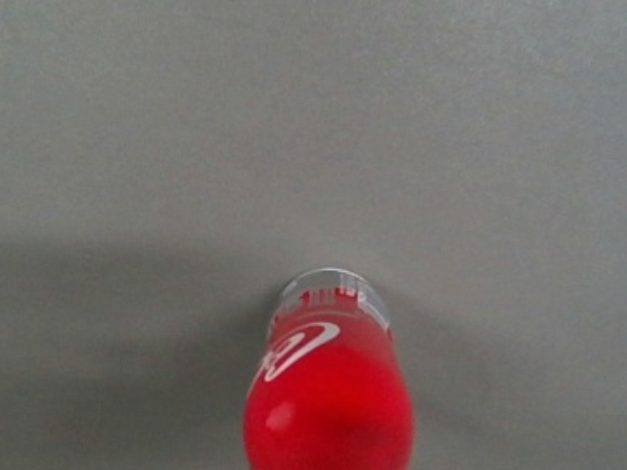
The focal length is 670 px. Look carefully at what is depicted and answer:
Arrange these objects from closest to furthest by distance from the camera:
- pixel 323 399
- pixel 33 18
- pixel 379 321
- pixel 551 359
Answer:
1. pixel 323 399
2. pixel 379 321
3. pixel 33 18
4. pixel 551 359

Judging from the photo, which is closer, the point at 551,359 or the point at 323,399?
the point at 323,399

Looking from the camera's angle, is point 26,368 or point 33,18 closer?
point 33,18

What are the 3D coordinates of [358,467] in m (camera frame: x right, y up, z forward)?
(0.011, -0.055, 0.154)

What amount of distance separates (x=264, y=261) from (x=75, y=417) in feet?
0.383

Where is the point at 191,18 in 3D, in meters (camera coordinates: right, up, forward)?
(-0.050, 0.089, 0.279)

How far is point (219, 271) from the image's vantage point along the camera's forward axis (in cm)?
29.5

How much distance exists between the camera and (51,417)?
0.306 metres

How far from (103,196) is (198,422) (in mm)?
111

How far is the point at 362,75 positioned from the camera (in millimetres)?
281

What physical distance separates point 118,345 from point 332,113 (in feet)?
0.462

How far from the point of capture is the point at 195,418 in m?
0.305

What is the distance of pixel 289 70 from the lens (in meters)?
0.281

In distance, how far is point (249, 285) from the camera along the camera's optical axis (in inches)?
11.63

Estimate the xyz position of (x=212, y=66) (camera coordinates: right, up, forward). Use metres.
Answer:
(-0.042, 0.070, 0.282)

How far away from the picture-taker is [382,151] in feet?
0.938

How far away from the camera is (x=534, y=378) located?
301 mm

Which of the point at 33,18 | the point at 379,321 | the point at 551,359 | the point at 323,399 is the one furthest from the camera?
the point at 551,359

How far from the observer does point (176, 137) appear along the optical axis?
0.938ft

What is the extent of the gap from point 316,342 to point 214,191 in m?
0.113

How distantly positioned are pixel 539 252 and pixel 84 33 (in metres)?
0.214

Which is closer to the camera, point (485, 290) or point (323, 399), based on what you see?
point (323, 399)

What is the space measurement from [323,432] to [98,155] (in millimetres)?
177
